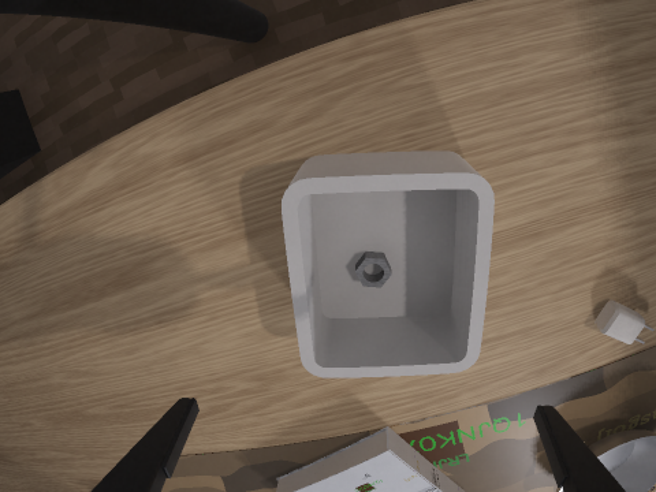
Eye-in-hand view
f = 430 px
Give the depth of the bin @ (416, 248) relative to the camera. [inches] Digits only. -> 10.3
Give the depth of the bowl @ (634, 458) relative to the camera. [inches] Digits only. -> 12.9
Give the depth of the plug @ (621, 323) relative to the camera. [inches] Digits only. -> 10.0
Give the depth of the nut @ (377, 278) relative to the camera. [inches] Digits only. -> 10.4
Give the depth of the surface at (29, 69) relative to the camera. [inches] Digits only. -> 42.4
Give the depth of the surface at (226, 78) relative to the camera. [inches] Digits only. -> 42.1
